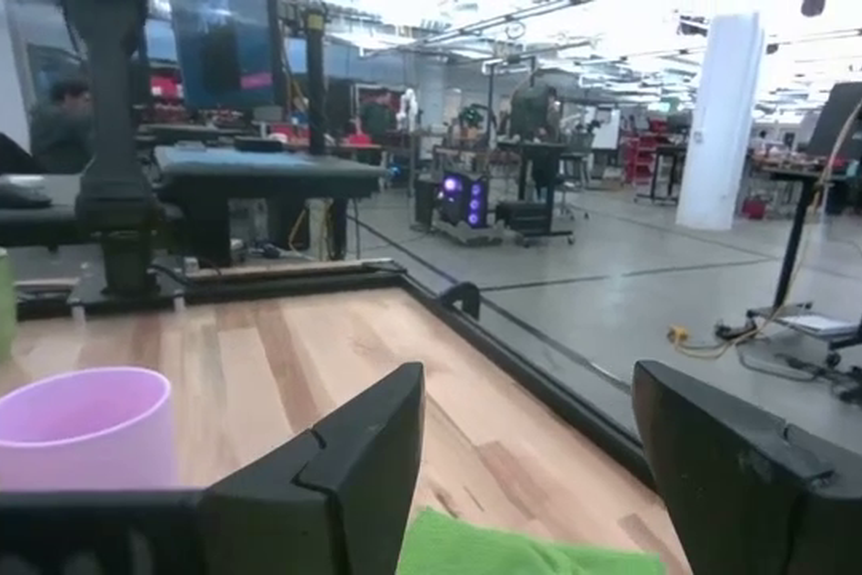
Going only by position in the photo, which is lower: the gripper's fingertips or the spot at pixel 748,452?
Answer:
the spot at pixel 748,452
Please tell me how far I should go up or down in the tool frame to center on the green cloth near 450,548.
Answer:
15.2 centimetres down
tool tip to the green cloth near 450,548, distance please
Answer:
18.2 centimetres
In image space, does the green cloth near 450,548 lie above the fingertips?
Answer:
no
